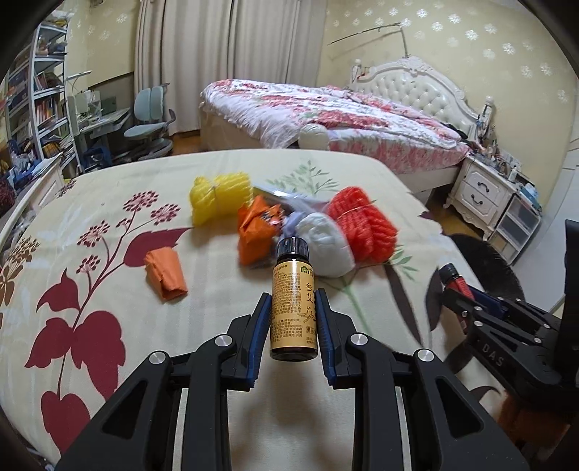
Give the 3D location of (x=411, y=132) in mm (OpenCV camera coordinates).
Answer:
(629, -579, 931)

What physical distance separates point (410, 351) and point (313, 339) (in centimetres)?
10.7

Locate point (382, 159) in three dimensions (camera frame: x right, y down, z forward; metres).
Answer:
(0.390, -0.356, 0.840)

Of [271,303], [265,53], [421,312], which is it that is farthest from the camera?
[265,53]

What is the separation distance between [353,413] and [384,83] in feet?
9.579

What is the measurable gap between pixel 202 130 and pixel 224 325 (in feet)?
7.325

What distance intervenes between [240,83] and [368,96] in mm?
1166

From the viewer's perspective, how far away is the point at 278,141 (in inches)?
25.17

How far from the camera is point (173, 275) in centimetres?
16.2

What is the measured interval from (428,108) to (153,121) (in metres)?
2.845

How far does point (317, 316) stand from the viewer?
0.330 feet

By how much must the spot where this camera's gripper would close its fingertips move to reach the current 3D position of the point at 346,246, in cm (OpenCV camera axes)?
(4.6, -3.2, 4.7)

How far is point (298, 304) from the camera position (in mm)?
104

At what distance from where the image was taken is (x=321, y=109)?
0.788 metres

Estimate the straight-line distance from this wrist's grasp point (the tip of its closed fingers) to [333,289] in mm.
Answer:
65

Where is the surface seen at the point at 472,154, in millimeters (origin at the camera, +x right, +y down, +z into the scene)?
(1501, -737, 1269)

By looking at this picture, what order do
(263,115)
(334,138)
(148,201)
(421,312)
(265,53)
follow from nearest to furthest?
(421,312) < (148,201) < (334,138) < (263,115) < (265,53)

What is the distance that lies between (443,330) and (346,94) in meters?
2.297

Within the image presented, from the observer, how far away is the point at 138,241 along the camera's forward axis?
202mm

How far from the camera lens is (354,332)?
0.085 m

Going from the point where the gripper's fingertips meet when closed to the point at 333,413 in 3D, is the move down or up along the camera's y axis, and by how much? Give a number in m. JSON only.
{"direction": "down", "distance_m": 0.074}

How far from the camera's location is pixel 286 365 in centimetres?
13.4

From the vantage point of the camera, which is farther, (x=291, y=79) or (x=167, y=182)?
(x=291, y=79)

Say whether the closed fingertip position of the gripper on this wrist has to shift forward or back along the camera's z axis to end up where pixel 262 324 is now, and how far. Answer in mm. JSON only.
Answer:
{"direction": "back", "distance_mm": 38}

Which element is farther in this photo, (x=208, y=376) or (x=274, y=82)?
(x=274, y=82)

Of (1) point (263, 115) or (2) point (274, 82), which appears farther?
(2) point (274, 82)

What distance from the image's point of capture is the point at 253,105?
0.853m
